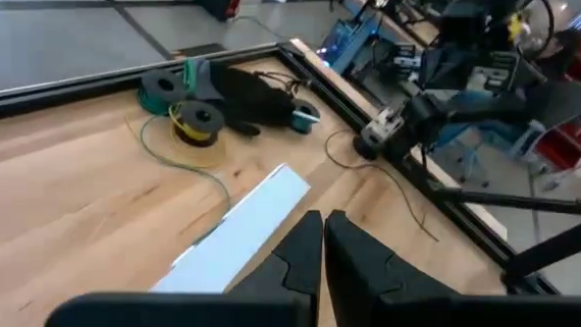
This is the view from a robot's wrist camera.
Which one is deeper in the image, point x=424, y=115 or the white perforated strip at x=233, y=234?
Point x=424, y=115 is the more distant one.
